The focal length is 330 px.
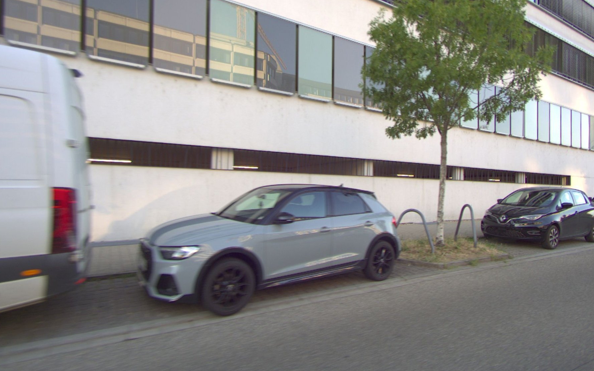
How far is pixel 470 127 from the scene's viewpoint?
14888mm

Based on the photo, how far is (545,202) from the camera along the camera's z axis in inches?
343

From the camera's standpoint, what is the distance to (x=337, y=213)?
15.6 ft

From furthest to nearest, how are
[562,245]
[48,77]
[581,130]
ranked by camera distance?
[581,130]
[562,245]
[48,77]

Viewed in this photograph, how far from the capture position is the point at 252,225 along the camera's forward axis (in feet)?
12.9

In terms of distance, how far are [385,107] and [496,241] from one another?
182 inches

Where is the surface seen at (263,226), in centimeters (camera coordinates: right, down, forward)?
(-41, 49, 404)

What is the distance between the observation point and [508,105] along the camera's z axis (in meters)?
6.73

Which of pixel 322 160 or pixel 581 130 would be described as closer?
pixel 322 160

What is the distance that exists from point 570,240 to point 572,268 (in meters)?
4.08

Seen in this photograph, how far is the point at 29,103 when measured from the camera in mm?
2910

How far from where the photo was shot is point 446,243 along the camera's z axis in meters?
7.25

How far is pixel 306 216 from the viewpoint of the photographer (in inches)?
172

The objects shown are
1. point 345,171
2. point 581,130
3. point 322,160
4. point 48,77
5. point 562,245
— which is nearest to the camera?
point 48,77

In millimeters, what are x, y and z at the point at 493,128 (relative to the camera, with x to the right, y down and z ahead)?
(9635, -2708, 15915)

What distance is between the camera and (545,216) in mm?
8337

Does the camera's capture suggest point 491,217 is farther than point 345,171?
No

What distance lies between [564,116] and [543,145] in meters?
3.13

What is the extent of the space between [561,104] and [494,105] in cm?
1725

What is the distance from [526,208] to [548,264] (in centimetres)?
252

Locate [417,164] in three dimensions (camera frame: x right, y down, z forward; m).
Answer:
(5.63, -0.95, 15.12)

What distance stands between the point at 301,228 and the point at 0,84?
3.27 meters

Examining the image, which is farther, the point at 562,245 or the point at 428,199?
the point at 428,199
